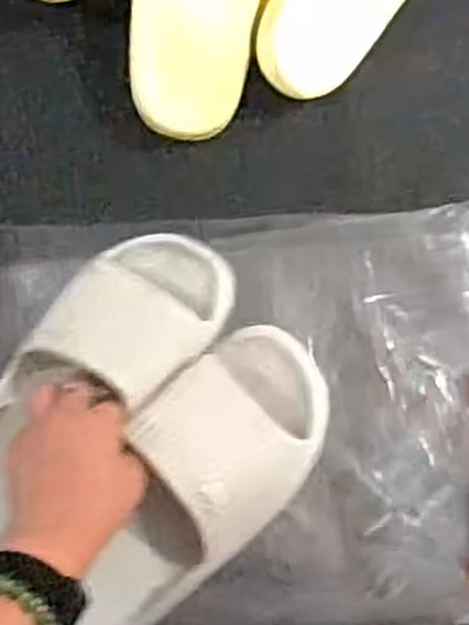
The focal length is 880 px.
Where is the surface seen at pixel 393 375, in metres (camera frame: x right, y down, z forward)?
(0.114, 0.046, 0.637)

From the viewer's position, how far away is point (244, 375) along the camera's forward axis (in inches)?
24.04

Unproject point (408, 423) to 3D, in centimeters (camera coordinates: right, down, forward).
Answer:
(12.5, 8.0, 63.3)

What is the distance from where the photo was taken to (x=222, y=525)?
56.4 centimetres

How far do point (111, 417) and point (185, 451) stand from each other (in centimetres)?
5.3

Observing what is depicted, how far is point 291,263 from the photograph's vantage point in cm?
65.2

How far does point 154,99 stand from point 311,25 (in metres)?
0.121

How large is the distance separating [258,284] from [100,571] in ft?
0.762

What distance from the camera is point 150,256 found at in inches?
24.79

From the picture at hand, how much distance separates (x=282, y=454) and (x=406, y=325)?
0.134 m

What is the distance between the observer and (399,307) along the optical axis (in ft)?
2.109

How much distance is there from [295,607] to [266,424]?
0.136 metres

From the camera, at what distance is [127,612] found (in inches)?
22.35

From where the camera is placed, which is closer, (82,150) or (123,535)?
(123,535)

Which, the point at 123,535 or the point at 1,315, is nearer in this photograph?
the point at 123,535

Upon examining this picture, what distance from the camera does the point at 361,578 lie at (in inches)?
24.37

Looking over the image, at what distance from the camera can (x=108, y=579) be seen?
1.862ft

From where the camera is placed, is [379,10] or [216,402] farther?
[379,10]

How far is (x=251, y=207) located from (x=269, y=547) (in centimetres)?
26.5

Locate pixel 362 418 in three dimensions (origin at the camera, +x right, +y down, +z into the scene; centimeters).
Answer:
(9.2, 7.7, 63.5)

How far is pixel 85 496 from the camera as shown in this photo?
530 millimetres
